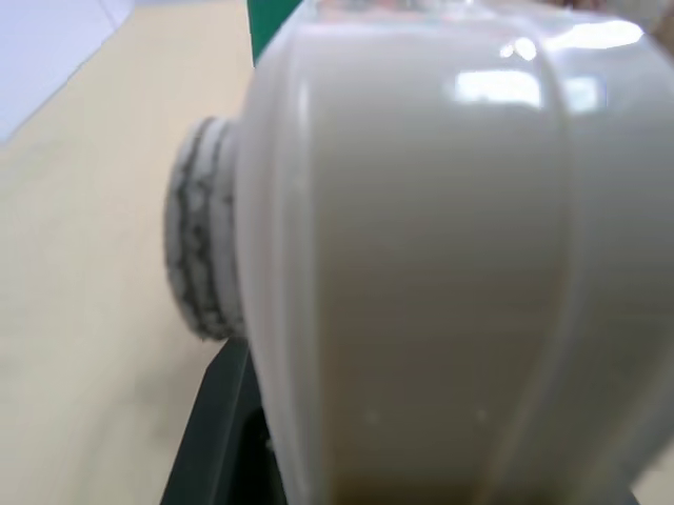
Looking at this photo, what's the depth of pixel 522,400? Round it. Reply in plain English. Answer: It's about 4 centimetres away.
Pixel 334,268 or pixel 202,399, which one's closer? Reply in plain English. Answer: Closer: pixel 334,268
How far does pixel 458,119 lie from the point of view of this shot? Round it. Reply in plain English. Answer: It's roughly 4 centimetres from the lens.
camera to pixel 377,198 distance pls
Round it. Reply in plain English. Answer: The depth is 4 centimetres.
